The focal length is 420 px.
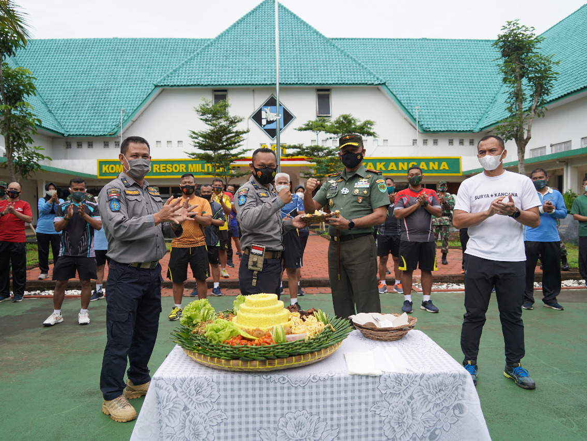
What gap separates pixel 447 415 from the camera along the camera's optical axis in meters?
2.21

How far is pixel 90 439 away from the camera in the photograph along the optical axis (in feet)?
9.75

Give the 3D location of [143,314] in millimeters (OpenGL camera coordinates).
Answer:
(-1281, -804, -3544)

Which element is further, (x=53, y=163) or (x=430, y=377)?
(x=53, y=163)

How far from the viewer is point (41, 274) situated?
8.86 m

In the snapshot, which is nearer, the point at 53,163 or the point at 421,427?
the point at 421,427

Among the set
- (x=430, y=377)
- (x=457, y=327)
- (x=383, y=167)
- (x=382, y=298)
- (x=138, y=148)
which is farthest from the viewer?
(x=383, y=167)

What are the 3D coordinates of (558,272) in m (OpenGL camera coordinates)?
(3.98, -0.77, -6.34)

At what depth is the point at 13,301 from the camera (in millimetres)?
7288

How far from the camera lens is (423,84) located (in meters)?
27.5

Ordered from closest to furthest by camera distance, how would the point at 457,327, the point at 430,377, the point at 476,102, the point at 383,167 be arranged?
the point at 430,377 < the point at 457,327 < the point at 383,167 < the point at 476,102

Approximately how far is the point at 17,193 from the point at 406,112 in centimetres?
2203

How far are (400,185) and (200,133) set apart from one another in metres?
12.1

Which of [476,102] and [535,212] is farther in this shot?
[476,102]

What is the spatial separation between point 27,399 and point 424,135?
2544cm

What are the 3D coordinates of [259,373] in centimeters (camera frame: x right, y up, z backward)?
(-18, -80, -220)

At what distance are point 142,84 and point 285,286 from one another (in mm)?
23050

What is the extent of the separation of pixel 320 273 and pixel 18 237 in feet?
19.3

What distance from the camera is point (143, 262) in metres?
3.34

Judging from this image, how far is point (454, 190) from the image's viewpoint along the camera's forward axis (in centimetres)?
2548

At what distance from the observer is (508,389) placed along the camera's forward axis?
3.73 m

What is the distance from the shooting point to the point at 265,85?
23.9 metres

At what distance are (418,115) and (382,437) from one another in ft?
83.6
